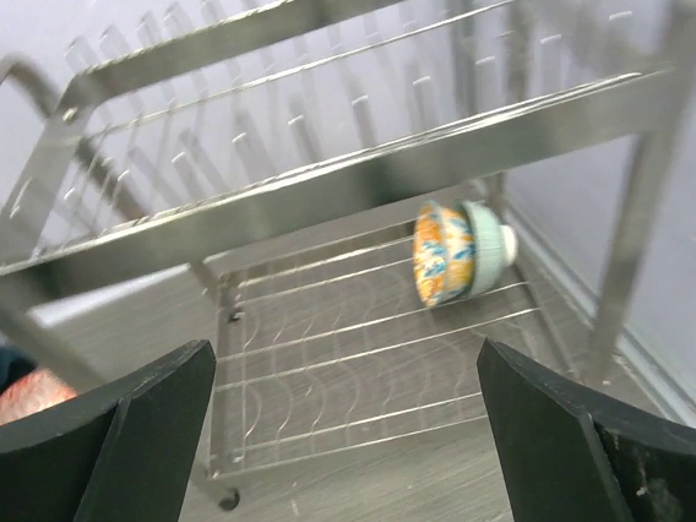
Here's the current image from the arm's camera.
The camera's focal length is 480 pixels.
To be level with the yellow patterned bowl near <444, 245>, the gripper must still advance 11.8 inches.
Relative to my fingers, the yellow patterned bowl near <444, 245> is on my right.
